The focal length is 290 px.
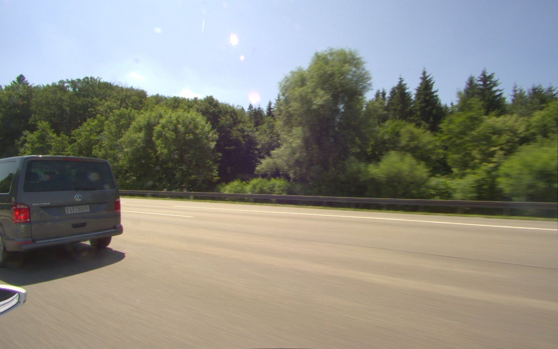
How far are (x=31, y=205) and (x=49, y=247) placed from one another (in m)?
0.75

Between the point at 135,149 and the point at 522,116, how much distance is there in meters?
53.3

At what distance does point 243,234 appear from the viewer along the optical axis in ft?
26.3

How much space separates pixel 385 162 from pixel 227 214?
1394 centimetres

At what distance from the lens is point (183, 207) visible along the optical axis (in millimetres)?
17457

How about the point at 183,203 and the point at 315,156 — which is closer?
the point at 183,203

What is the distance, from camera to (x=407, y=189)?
21.9 metres

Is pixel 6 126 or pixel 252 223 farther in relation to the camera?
pixel 6 126

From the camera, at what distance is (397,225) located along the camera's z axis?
393 inches

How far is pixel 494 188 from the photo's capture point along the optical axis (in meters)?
19.3

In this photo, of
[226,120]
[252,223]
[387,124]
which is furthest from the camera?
[226,120]

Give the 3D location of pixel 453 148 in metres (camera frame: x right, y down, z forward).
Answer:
(14.19, -2.49, 23.25)

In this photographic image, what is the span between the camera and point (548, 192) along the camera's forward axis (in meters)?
17.6

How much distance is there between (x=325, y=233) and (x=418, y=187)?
16.4 metres

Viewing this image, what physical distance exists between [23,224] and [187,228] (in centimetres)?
492

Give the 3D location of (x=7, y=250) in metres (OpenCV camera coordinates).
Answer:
(-5.35, 1.34, 5.62)

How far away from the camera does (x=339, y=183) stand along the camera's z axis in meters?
24.3

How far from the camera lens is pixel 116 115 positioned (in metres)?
44.7

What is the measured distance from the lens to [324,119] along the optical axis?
27.3 metres

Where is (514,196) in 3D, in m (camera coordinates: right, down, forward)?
(15.69, 1.06, 19.04)

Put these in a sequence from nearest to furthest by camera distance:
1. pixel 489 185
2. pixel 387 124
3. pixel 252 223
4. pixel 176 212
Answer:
pixel 252 223 → pixel 176 212 → pixel 489 185 → pixel 387 124

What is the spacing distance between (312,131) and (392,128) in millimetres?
19080
